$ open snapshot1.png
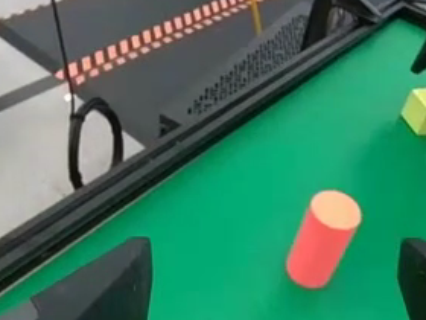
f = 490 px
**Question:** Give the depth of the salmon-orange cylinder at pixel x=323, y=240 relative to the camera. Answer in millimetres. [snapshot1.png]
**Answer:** 283 millimeters

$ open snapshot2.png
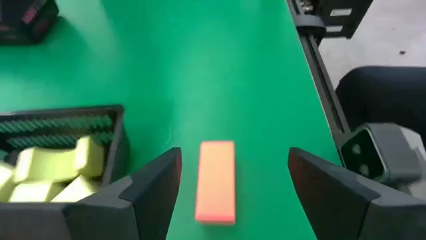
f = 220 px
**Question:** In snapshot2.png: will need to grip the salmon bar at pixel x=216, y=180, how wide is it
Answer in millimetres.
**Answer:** 30 millimeters

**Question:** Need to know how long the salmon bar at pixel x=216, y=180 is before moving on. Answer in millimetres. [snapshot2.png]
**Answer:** 65 millimeters

